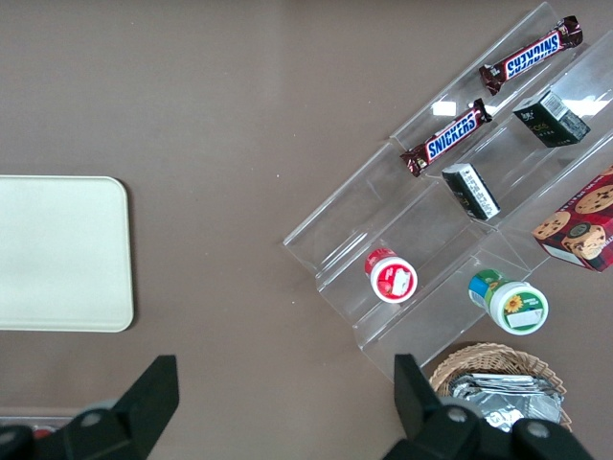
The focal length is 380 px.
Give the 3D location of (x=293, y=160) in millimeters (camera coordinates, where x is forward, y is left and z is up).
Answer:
(593, 29, 104)

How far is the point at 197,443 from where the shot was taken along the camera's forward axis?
67.1 cm

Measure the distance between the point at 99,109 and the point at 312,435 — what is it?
640mm

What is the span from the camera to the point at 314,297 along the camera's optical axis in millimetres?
625

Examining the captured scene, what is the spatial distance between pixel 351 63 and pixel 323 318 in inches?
15.83

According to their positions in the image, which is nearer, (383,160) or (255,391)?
(383,160)

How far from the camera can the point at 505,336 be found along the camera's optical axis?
0.63 meters

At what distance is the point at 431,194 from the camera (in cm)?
59.0

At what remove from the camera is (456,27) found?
56.1 centimetres

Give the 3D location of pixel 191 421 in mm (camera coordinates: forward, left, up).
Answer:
(664, 211, -337)

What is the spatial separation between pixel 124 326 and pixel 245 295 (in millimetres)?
209

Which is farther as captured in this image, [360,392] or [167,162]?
[360,392]

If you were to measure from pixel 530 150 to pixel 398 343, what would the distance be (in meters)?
0.35

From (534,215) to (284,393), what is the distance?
1.592 ft

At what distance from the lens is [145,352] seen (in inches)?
25.52

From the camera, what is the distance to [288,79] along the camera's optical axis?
575 mm

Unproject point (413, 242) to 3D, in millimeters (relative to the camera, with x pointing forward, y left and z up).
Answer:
(605, -161, -25)

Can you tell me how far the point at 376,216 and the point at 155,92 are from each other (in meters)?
0.39

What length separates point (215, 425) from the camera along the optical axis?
664 millimetres

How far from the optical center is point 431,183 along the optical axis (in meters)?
0.58

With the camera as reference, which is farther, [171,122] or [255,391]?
[255,391]
